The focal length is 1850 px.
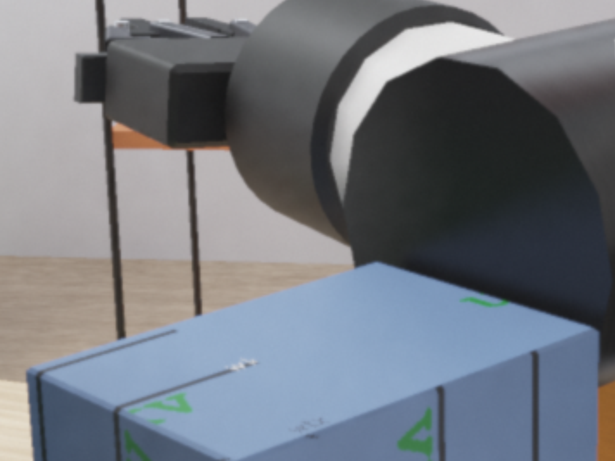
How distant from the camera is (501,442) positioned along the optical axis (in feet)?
1.170

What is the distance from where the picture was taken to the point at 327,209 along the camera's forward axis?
0.476 meters

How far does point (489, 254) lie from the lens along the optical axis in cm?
39.5

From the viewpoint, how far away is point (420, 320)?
37.7 cm

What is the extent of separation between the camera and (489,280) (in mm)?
396

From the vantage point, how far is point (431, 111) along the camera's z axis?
39.9 cm

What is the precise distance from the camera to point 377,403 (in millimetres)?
335

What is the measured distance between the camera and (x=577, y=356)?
0.367 metres
